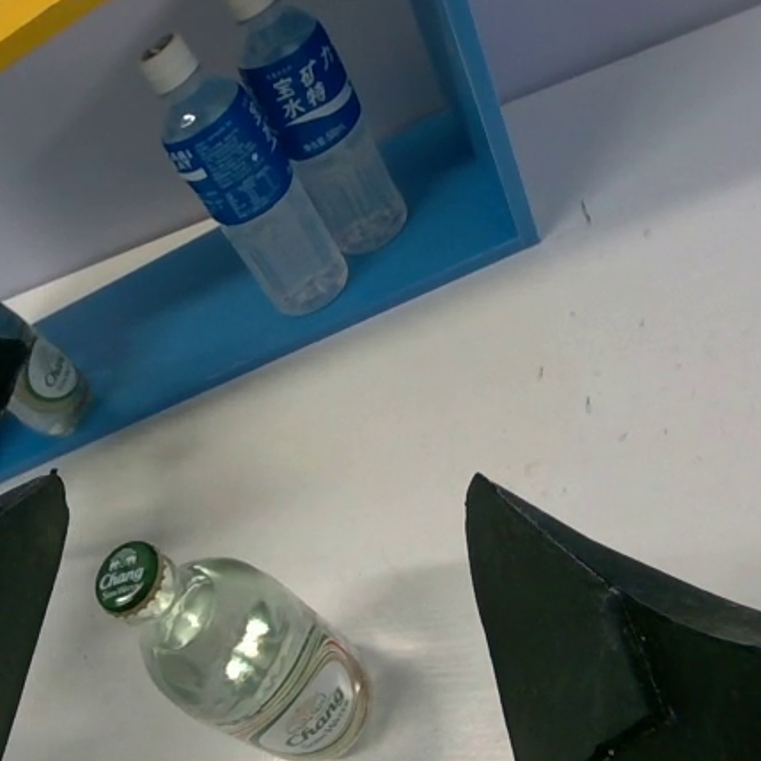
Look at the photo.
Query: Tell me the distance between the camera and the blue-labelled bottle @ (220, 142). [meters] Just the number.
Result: 0.422
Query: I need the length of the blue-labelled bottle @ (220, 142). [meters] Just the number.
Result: 0.207
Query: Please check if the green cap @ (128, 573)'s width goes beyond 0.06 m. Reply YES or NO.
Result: NO
